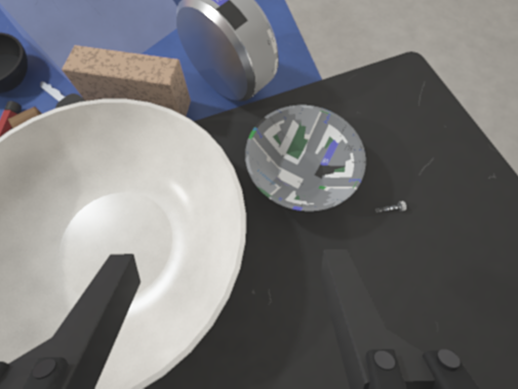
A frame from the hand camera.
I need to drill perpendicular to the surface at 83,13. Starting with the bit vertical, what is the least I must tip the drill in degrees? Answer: roughly 43°
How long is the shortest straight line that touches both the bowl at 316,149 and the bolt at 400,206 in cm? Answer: roughly 3.1 cm
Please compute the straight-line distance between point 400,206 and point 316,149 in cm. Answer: roughly 7.8 cm
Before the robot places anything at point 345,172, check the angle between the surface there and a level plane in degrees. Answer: roughly 48°
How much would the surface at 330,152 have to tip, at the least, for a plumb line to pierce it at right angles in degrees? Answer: roughly 47°
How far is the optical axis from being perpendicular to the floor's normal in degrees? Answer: roughly 68°
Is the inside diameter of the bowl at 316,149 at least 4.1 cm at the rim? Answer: yes
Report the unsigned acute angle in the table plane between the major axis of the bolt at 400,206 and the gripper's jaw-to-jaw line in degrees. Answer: roughly 9°
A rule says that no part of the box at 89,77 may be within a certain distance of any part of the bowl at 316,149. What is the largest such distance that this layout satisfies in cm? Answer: roughly 6.5 cm
